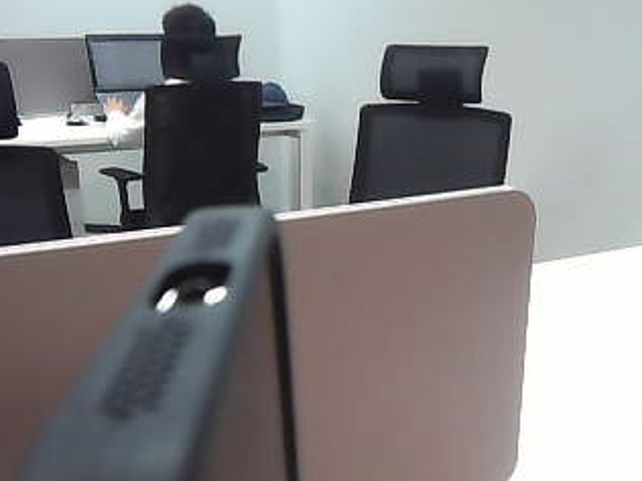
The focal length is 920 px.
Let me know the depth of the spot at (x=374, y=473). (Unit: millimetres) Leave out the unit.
876
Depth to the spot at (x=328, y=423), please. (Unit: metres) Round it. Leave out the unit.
0.84
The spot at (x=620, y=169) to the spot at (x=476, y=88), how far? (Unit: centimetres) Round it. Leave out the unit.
74
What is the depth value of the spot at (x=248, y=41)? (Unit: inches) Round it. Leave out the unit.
202
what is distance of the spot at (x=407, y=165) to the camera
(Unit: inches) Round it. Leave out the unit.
109
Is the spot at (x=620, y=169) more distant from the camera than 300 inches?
no
